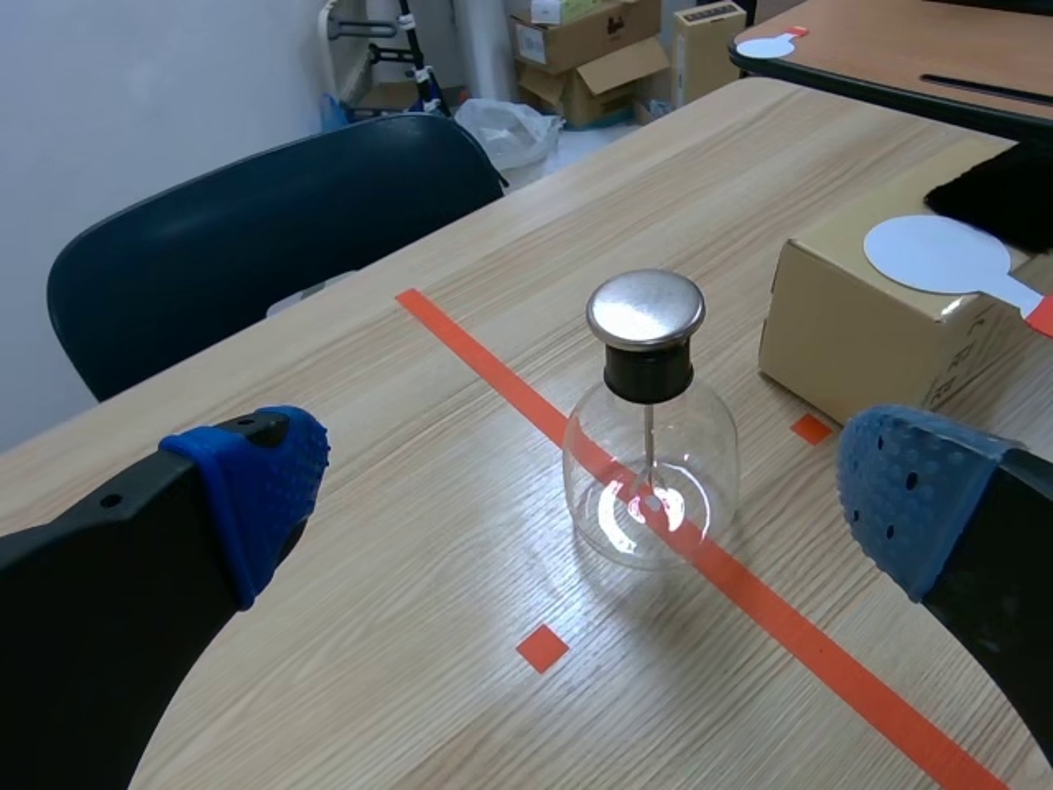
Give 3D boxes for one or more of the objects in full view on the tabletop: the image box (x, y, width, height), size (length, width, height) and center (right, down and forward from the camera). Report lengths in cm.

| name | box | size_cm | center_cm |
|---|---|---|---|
| clear glass pump bottle | [563, 270, 176, 299] | [8.1, 6.6, 15.3] | [5.9, 2.5, 31.5] |

